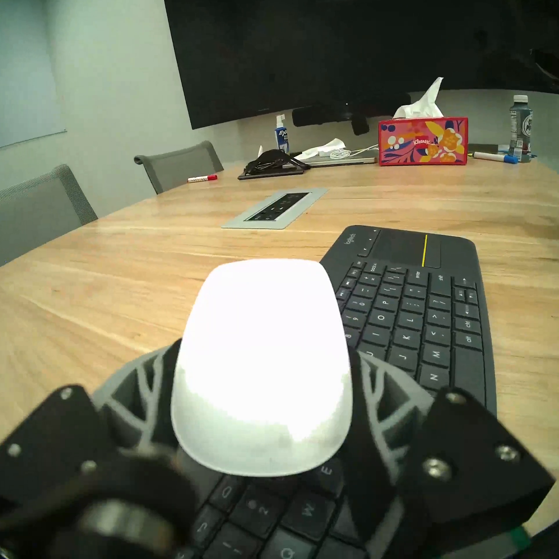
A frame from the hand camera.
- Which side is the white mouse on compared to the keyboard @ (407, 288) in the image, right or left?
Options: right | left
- left
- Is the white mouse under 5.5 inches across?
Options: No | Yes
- Yes
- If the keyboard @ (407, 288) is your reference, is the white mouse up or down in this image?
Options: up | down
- down
